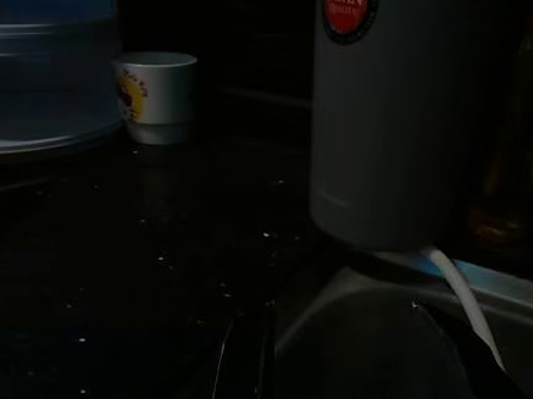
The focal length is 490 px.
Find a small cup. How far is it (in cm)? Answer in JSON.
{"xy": [155, 81], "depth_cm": 47.2}
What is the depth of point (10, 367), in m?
0.231
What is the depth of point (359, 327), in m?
0.360
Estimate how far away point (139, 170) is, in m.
0.449
